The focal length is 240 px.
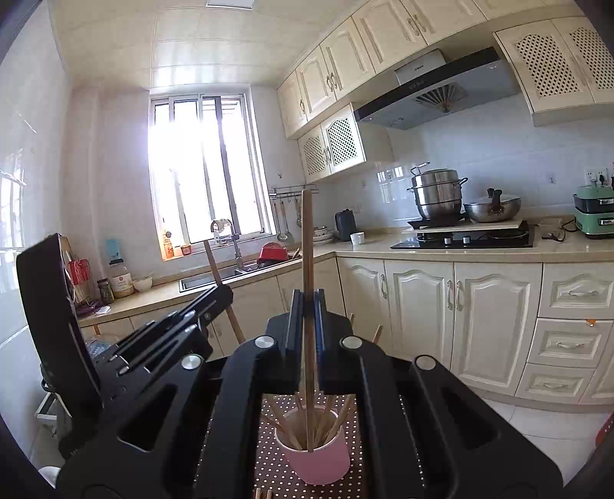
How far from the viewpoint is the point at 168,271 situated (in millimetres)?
1307

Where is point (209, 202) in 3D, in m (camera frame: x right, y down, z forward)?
(-0.720, -0.267, 1.612)

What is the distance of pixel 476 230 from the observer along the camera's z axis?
2.575ft

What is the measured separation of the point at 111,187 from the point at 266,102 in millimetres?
1375

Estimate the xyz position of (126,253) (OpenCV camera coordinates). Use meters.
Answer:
(-1.125, 0.091, 1.145)

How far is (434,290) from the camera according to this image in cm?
86.5

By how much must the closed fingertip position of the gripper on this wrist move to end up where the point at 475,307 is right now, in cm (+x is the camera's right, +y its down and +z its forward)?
(62.9, 22.1, 58.0)

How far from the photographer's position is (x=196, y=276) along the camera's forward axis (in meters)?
1.377

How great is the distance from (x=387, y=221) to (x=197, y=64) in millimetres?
1726

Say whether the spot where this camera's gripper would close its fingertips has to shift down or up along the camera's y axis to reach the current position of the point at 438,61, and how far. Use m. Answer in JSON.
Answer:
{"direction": "up", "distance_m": 0.830}

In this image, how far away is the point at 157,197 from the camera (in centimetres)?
136.0

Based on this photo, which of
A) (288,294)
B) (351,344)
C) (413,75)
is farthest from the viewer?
(288,294)

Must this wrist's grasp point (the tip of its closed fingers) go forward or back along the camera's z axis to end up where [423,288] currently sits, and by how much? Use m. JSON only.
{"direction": "forward", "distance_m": 0.782}

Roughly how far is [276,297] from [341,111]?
1178 mm

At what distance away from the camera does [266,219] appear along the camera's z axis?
1832 mm

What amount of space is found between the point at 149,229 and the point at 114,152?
594 millimetres

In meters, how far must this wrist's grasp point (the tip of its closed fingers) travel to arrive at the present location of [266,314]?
1.128

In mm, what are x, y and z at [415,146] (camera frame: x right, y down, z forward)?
(667, -585, 1309)

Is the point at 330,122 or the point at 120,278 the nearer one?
the point at 120,278

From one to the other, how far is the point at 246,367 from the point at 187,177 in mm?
1763

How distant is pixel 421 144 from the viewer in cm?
126.4

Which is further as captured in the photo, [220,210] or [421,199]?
[220,210]

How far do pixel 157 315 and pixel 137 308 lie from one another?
10.3cm

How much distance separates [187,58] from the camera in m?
1.028

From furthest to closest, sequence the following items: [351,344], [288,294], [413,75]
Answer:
[288,294] > [413,75] > [351,344]

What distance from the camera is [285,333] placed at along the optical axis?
3.49 inches

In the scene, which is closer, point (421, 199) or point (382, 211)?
point (421, 199)
